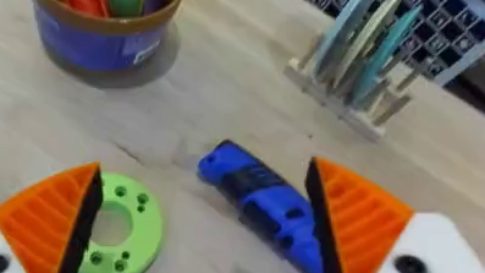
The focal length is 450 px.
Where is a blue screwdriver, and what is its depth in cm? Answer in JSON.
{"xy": [264, 206], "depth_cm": 37.9}
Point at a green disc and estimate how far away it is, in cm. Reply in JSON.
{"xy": [114, 227], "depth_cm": 36.8}
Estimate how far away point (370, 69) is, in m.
0.423
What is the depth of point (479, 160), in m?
0.514
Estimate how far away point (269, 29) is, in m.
0.528
